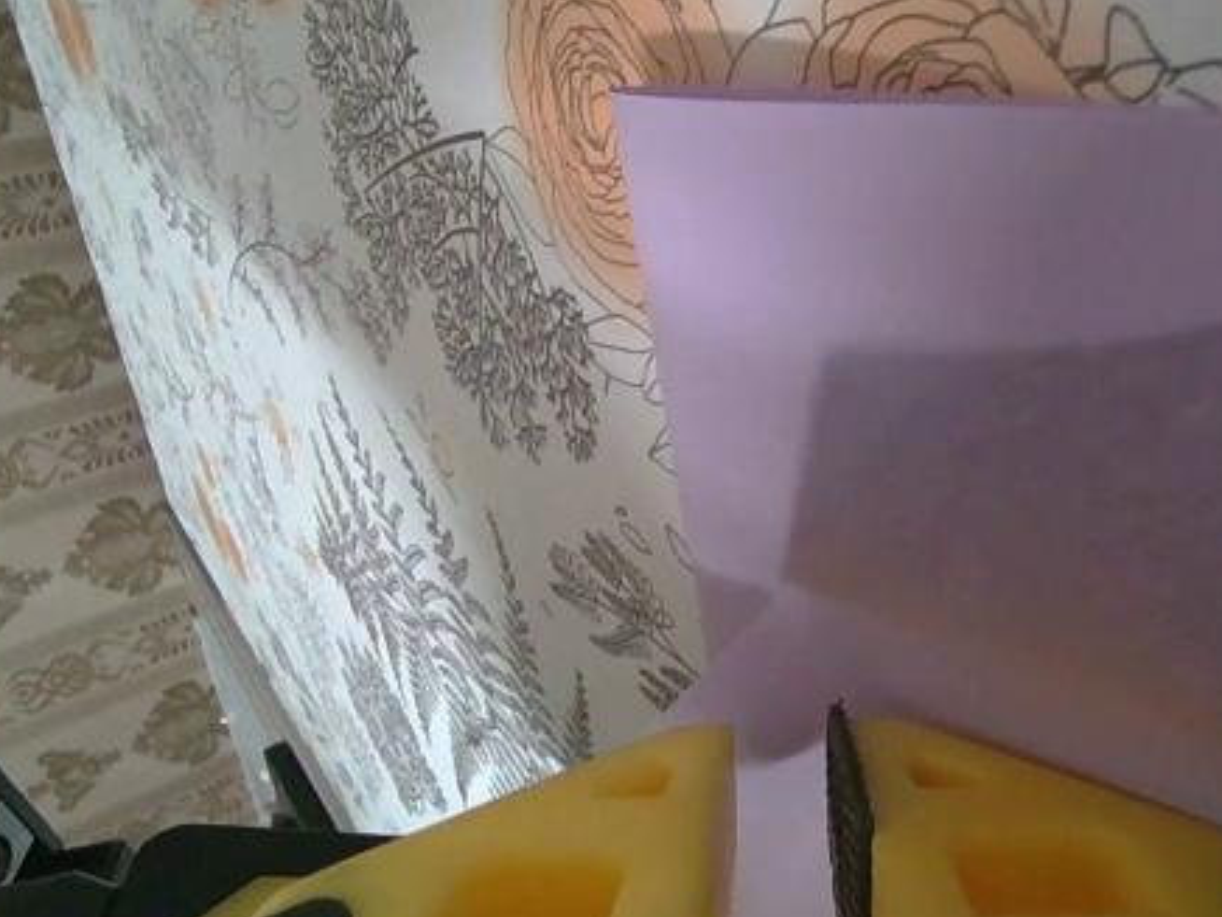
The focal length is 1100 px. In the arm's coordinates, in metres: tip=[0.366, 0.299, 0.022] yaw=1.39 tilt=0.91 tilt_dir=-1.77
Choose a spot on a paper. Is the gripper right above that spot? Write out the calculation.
Paper: pixel (1032, 382)
Going straight down, the gripper lands at: (835, 742)
Error right in the image ≈ 0.015 m
Error up in the image ≈ 0.039 m
Image right, in the arm's axes = (cos(yaw), sin(yaw)) = (cos(1.39), sin(1.39)) = (0.180, 0.984)
Image up, in the arm's axes = (-sin(yaw), cos(yaw)) = (-0.984, 0.180)
Move = error right × image right + error up × image up = 0.015 × (0.180, 0.984) + 0.039 × (-0.984, 0.180) = (-0.036, 0.022) m
Goal = tip + move = (0.366, 0.299) + (-0.036, 0.022) = (0.330, 0.321) m
Distance to move = √((-0.036)² + 0.022²) = 0.042 m
Lined up (within 0.02 m)? 0.042 ≥ 0.02, so no
